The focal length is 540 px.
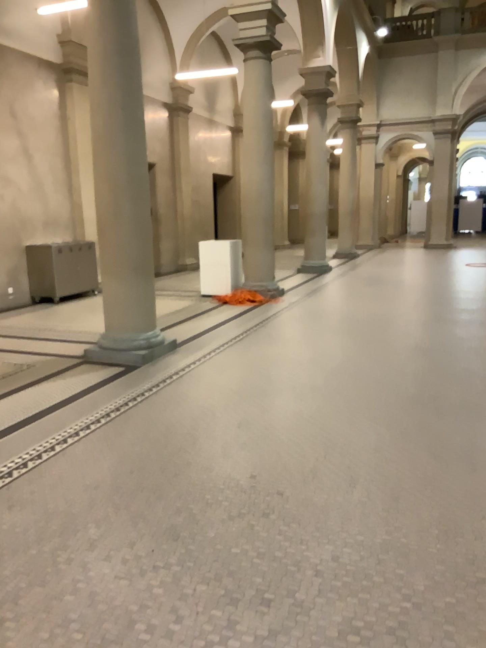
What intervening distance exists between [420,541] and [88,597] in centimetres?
146

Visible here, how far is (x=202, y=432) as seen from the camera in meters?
3.80

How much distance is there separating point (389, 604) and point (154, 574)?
960 millimetres

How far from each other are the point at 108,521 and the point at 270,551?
0.83 metres

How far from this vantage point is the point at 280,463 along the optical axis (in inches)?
130

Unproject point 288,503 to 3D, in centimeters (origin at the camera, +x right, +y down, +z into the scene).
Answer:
(24, 97, 283)

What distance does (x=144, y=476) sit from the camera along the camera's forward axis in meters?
3.17

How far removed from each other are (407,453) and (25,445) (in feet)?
8.12

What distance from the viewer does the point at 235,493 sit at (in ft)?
9.67

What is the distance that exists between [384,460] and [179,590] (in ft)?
5.17

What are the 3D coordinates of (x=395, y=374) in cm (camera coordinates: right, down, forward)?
(138, 52, 492)

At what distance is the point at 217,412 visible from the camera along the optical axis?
417 centimetres

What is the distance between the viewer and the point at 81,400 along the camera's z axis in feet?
14.7

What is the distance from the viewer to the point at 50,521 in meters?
2.71

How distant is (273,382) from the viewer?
4.86m

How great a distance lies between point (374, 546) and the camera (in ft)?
8.03

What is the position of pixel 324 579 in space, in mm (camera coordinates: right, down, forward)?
(338, 1083, 2240)
